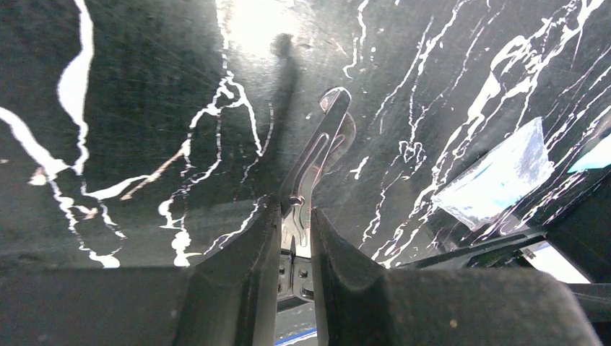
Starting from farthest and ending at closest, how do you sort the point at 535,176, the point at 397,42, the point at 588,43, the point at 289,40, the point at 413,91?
the point at 535,176 > the point at 588,43 > the point at 413,91 > the point at 397,42 > the point at 289,40

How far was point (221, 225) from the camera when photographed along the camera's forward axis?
158mm

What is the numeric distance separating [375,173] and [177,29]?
131mm

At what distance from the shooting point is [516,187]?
27.1 centimetres

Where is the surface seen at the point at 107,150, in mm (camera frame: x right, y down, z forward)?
(-69, -8, 106)

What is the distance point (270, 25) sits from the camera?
0.338ft

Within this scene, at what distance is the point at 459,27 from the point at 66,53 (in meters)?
0.15

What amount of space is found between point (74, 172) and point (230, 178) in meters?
0.06

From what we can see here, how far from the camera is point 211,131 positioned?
0.392 feet

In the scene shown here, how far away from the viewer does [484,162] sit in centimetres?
22.7

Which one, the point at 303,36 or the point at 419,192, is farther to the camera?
the point at 419,192

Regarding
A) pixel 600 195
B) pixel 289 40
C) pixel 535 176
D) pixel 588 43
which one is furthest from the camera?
pixel 600 195

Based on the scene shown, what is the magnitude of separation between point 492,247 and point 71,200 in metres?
0.46

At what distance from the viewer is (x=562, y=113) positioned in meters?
0.24

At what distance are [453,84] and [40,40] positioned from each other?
0.17m

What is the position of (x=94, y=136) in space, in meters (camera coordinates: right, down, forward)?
(-0.070, -0.012, 0.102)

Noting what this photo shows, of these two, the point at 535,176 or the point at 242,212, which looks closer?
the point at 242,212

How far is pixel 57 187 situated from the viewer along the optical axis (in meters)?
0.11

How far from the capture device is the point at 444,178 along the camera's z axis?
227mm

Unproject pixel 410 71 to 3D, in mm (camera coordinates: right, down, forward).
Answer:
(48, -46, 143)

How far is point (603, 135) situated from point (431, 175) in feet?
0.76

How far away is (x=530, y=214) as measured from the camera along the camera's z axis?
15.45 inches

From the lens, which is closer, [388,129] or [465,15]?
[465,15]
